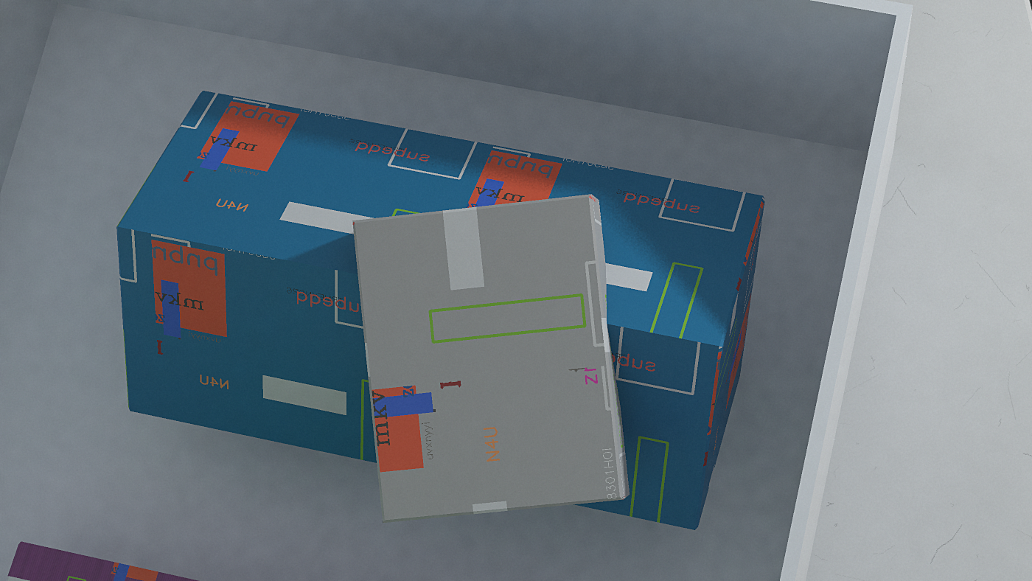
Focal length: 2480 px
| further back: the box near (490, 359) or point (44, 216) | point (44, 216) |
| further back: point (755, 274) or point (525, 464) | point (755, 274) |
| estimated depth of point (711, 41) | 0.768 m |
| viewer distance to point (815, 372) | 0.808 m |
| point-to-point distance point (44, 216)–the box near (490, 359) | 0.215 m |
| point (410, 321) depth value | 0.710 m |
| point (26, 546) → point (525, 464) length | 0.175 m |
